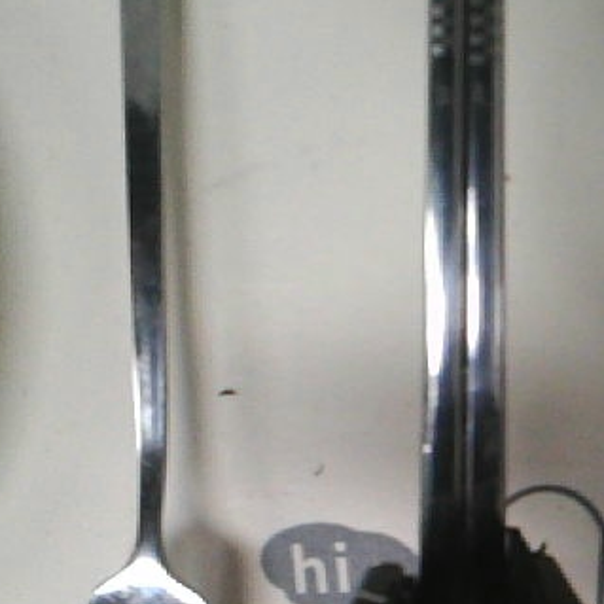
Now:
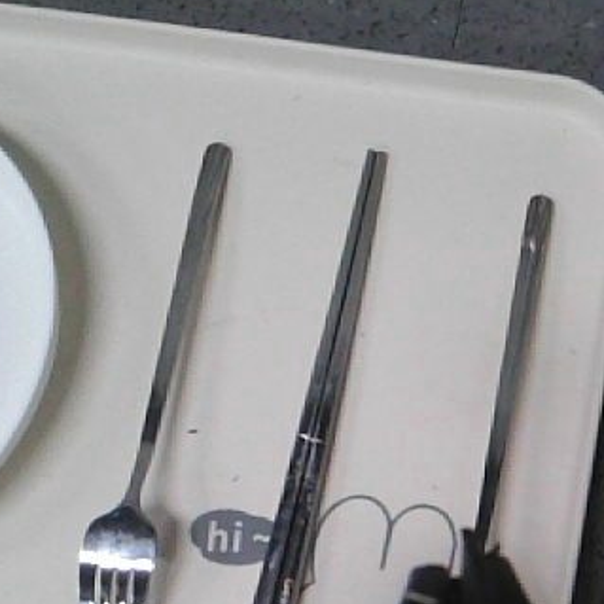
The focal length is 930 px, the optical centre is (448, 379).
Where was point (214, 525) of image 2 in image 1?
[300, 551]
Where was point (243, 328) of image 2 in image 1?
[278, 192]
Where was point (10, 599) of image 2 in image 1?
out of view
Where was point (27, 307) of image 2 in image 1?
out of view
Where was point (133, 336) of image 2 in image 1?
[80, 227]
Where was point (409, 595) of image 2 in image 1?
on the gripper
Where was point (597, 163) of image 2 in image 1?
out of view
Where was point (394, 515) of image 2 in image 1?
out of view
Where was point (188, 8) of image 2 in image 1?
out of view
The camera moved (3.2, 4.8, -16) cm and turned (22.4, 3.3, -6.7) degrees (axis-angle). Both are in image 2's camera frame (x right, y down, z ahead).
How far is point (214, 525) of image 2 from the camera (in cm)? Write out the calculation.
Match in image 1: (300, 551)
Lens distortion: small
With the camera's turn undone = (300, 551) rotated by (-22.4, -3.3, 6.7) degrees = (168, 957)
Parallax in y = 957 - 525 = 432 px
Pixels from centre = 957 - 379 = 578 px
Depth = (focal length · move down - pixels from centre · move ahead) / parallax = (930 · 4.8 - 578 · (-16)) / 432 = (4464 - (-9248)) / 432 = 13712 / 432 = 31.7 cm
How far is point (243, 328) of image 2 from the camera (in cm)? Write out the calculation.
Match in image 1: (278, 192)
Lens distortion: small
With the camera's turn undone = (278, 192) rotated by (-22.4, -3.3, 6.7) degrees = (224, 537)
Parallax in y = 537 - 328 = 209 px
Pixels from centre = 537 - 379 = 158 px
Depth = (focal length · move down - pixels from centre · move ahead) / parallax = (930 · 4.8 - 158 · (-16)) / 209 = (4464 - (-2528)) / 209 = 6992 / 209 = 33.5 cm
